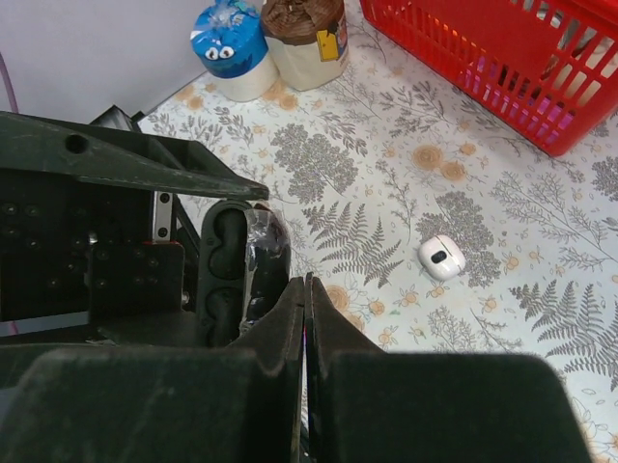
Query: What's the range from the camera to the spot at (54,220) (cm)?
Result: approx. 17.6 cm
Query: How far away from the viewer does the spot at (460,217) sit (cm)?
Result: approx. 49.4 cm
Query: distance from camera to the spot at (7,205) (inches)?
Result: approx. 6.4 in
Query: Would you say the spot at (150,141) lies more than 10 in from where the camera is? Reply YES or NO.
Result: NO
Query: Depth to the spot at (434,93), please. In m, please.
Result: approx. 0.559 m
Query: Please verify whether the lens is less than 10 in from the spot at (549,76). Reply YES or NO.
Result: NO
